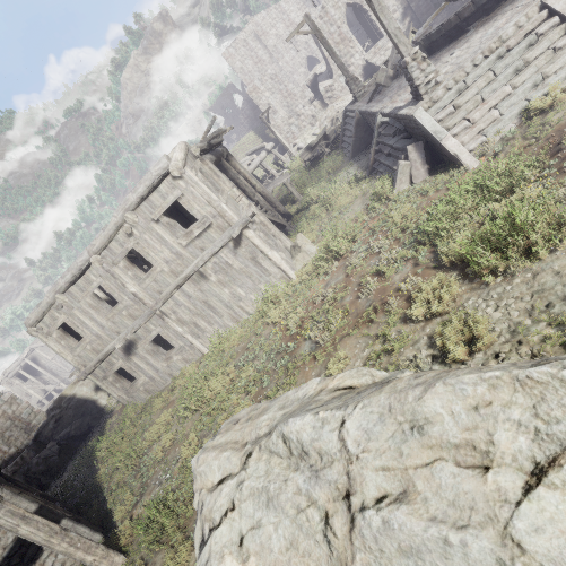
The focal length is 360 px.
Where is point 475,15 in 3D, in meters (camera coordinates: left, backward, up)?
(-6.37, -12.90, 8.90)

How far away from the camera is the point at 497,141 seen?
9.57 metres

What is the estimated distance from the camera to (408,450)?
8.75 feet

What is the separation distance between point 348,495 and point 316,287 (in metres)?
8.26

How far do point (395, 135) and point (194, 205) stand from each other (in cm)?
721

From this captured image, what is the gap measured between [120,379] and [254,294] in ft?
23.4

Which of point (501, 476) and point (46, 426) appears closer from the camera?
point (501, 476)

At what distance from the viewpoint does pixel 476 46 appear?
1115cm

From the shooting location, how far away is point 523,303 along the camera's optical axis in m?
5.51

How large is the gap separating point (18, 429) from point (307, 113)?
112 ft

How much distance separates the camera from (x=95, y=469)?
13.5 meters

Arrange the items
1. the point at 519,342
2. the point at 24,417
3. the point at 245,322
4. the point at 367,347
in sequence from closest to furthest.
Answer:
the point at 519,342 < the point at 367,347 < the point at 245,322 < the point at 24,417

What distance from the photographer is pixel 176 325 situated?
44.0 ft

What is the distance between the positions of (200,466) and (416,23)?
126 feet

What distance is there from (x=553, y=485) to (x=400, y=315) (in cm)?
525

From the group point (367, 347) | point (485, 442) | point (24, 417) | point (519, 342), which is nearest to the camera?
point (485, 442)

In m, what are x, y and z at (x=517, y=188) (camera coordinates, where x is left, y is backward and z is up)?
(-4.63, -7.49, 1.86)

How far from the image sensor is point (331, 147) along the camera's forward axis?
82.4 feet

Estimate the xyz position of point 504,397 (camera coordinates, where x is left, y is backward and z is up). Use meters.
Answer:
(-1.42, -2.36, -0.74)

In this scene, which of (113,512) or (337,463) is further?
(113,512)

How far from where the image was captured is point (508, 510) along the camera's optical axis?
2108 millimetres

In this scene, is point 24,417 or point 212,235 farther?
point 24,417

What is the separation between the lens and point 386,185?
38.5 ft
